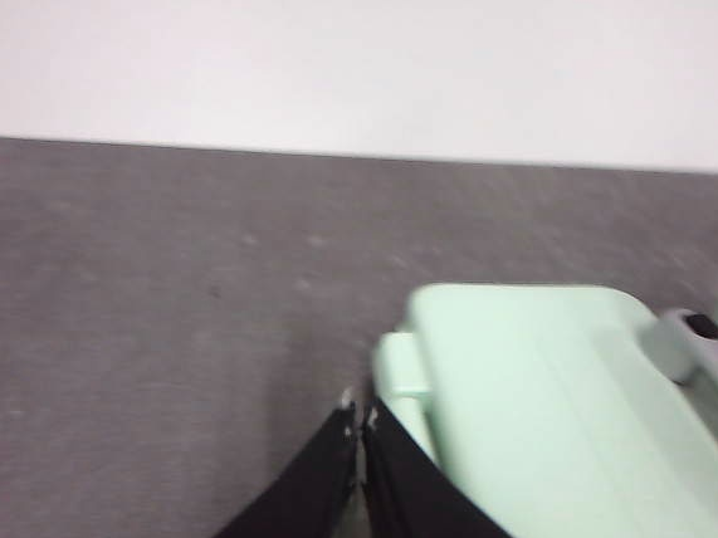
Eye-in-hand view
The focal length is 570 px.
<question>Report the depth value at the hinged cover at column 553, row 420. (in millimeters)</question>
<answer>Roughly 291mm from the viewpoint.</answer>
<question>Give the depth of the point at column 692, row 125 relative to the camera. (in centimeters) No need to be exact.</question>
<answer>About 78cm from the camera.</answer>
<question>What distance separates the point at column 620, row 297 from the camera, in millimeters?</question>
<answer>Close to 388mm.</answer>
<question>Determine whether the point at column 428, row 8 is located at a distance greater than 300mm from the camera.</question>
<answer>yes</answer>
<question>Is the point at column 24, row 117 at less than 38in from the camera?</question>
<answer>yes</answer>
